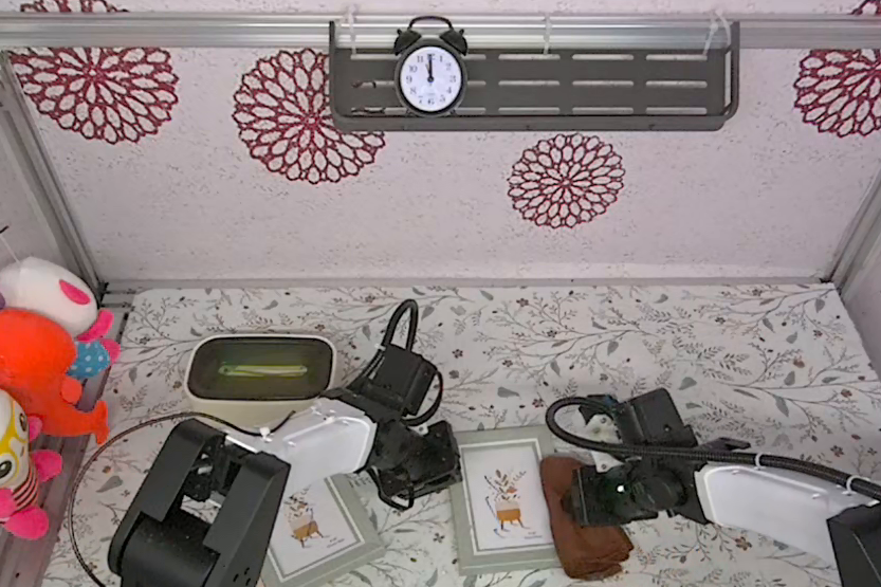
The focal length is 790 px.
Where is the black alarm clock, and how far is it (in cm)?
(429, 73), 91.3 cm
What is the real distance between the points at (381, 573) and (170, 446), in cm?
43.0
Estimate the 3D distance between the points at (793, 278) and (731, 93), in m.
0.441
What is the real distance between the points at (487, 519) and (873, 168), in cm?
75.2
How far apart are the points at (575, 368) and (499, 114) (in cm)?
38.0
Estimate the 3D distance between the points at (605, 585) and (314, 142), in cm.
69.4
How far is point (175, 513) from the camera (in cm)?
57.4
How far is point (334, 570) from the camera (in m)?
0.924
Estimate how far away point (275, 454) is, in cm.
58.5
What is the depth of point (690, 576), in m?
0.937
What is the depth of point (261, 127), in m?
1.072
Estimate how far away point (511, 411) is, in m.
1.088
